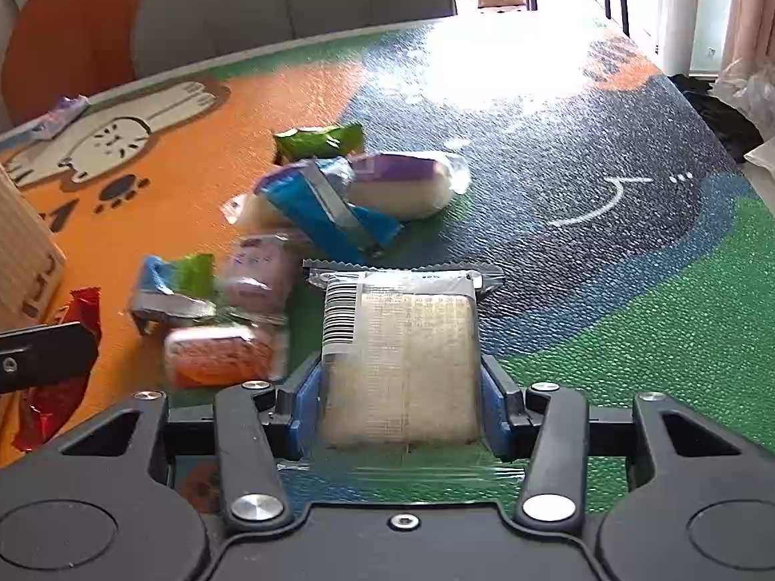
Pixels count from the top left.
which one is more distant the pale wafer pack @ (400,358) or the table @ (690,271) table
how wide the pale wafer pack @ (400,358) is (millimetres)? 41
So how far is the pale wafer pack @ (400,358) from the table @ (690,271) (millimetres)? 175
